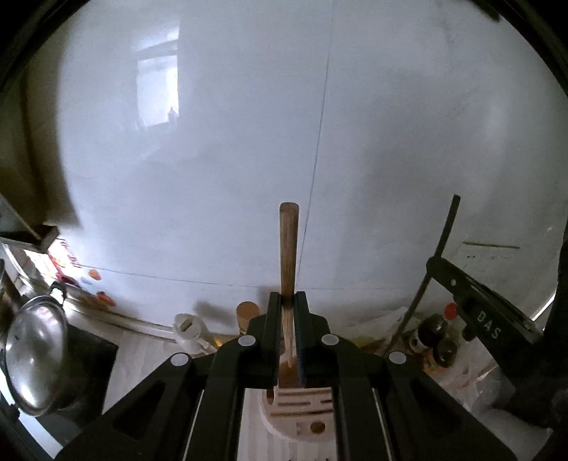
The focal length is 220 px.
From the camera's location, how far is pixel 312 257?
0.274 meters

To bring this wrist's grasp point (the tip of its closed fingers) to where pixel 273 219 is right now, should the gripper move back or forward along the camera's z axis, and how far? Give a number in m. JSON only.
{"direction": "forward", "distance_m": 0.106}

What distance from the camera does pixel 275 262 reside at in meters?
0.280

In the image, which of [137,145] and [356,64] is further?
[137,145]

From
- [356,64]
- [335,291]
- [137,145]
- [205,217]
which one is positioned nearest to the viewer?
[356,64]

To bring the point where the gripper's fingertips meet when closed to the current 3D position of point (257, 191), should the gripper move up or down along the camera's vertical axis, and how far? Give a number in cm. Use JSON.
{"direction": "up", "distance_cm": 8.5}

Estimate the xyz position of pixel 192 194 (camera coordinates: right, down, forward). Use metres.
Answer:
(-0.100, -0.050, 0.212)

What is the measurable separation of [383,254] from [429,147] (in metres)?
0.153

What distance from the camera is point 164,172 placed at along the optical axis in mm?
194

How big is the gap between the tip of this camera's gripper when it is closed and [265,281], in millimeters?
176

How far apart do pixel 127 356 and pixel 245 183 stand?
50.5 cm

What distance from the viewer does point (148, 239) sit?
0.251 meters

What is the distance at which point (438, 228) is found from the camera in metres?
0.247

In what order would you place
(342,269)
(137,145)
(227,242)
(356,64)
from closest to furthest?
(356,64) → (137,145) → (227,242) → (342,269)

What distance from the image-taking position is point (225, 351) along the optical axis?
0.213 ft

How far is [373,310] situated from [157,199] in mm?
385

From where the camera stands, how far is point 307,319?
0.089 metres

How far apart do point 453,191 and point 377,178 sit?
0.380 feet

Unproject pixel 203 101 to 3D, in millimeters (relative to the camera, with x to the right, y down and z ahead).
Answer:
(-72, -122, 152)

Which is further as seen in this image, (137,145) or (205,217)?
(205,217)

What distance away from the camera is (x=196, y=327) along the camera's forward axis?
30.7 cm

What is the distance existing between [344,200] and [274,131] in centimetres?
10.2

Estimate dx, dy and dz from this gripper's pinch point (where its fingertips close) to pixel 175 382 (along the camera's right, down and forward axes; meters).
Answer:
(-0.033, 0.008, -0.082)

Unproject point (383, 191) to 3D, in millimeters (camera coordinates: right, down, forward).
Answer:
(105, -54, 214)

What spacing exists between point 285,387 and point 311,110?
0.303m

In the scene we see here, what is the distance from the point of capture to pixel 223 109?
159mm

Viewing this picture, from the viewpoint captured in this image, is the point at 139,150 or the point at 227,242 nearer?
the point at 139,150
